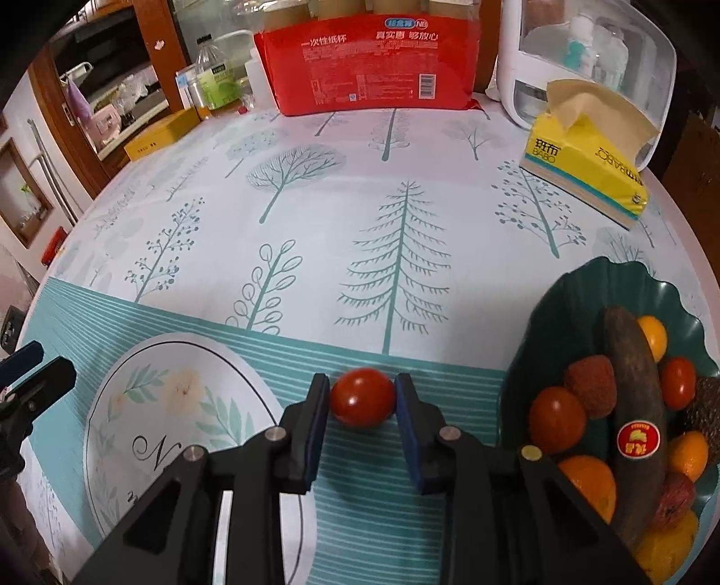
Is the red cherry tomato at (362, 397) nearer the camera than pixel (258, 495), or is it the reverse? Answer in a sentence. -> In the comparison between the red cherry tomato at (362, 397) and pixel (258, 495), the closer to the camera is pixel (258, 495).
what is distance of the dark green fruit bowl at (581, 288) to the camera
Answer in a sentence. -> From the lens, the dark green fruit bowl at (581, 288) is about 116 mm away.
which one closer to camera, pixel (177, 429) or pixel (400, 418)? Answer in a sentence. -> Of pixel (177, 429) and pixel (400, 418), the camera is closer to pixel (400, 418).
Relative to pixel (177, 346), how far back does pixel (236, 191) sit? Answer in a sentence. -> In this image, pixel (236, 191) is behind pixel (177, 346) by roughly 77 mm.
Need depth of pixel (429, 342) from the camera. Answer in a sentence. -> Pixel (429, 342) is at a depth of 137 mm.
